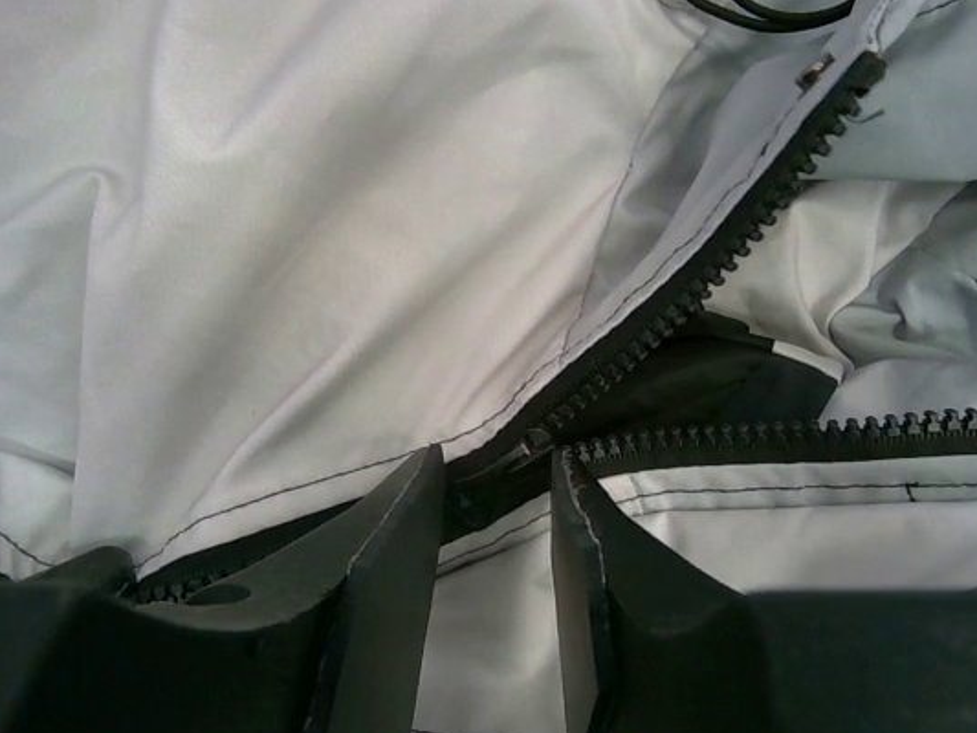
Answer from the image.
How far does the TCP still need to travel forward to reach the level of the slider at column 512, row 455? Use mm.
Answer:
5 millimetres
